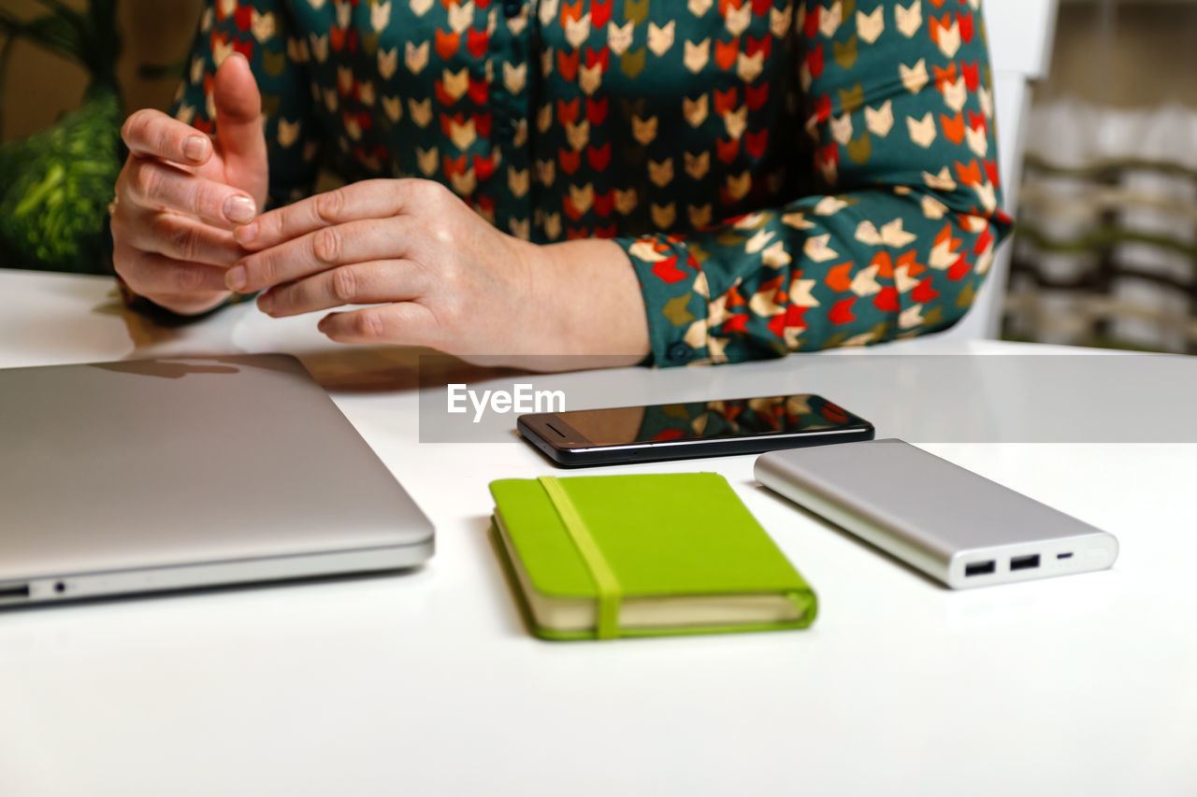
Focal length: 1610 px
Can you tell me which is farther away, the black smartphone @ (692,430) or the spot at pixel (252,154)?
1. the black smartphone @ (692,430)
2. the spot at pixel (252,154)
Answer: 2. the spot at pixel (252,154)
how far away is the green notebook @ (641,557) from the camera in this shot
1. 27.9cm
2. 100.1cm
3. 52.8cm
Answer: 3. 52.8cm
Tell me how far it is between the black smartphone @ (692,430) and the phone screen @ (713,420). In centimetres, please.
Answer: 1.9cm.
How far off is the silver power bank @ (935,515) from whoever took this picture?
1. 56.8cm
2. 15.8cm
3. 30.0cm
Answer: 1. 56.8cm
Farther one, the spot at pixel (595,139) or the phone screen @ (713,420)?
1. the phone screen @ (713,420)
2. the spot at pixel (595,139)
Answer: 2. the spot at pixel (595,139)
From where this photo was taken, how far away is the spot at pixel (719,109)?
1. 170.7cm
2. 96.2cm
3. 537.7cm
4. 303.0cm
Answer: 2. 96.2cm
